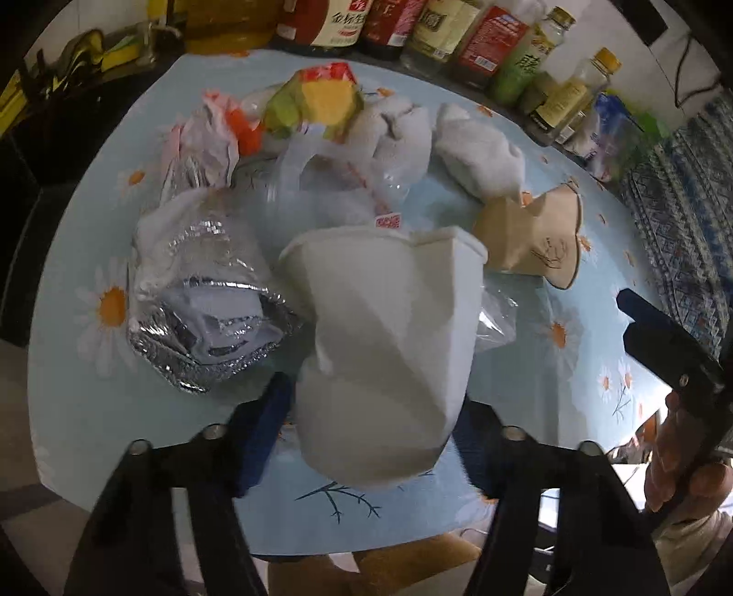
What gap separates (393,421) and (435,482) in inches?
3.37

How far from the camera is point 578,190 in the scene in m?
0.303

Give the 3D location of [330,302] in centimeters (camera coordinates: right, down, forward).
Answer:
(-1.1, -0.1, 8.4)

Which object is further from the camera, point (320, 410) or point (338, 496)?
point (338, 496)

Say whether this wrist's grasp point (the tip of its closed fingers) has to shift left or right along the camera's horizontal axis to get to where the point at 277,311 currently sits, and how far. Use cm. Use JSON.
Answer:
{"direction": "left", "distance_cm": 3.1}

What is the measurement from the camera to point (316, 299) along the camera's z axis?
8.7 cm

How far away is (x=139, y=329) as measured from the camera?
67 millimetres

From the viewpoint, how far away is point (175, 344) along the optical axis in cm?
7.5

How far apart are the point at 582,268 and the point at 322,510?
1.027 feet

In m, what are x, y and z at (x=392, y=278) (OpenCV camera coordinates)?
(0.007, -0.008, 0.078)

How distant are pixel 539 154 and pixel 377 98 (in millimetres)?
236

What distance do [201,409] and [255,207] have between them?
0.111m

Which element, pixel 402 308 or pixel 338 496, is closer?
pixel 402 308

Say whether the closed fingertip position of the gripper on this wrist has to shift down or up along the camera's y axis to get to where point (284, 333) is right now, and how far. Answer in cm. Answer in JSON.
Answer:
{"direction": "up", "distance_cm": 2.5}

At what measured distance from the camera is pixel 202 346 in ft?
0.263

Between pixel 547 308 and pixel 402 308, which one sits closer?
pixel 402 308

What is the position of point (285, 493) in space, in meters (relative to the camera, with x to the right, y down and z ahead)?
(-0.039, 0.088, 0.109)

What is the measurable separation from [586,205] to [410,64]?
30.6cm

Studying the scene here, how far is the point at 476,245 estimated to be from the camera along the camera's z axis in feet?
0.263

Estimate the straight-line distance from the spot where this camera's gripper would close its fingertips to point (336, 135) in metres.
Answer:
0.129

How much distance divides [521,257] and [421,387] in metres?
0.114

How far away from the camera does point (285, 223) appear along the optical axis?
108mm

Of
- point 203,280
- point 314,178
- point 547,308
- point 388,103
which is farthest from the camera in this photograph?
point 547,308

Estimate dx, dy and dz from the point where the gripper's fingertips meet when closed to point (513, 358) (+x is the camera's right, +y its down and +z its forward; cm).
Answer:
(9.8, 0.0, 3.9)

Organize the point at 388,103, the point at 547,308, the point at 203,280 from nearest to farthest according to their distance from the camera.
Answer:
1. the point at 203,280
2. the point at 388,103
3. the point at 547,308

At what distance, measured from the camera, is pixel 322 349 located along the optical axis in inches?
3.60

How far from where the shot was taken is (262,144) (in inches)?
4.69
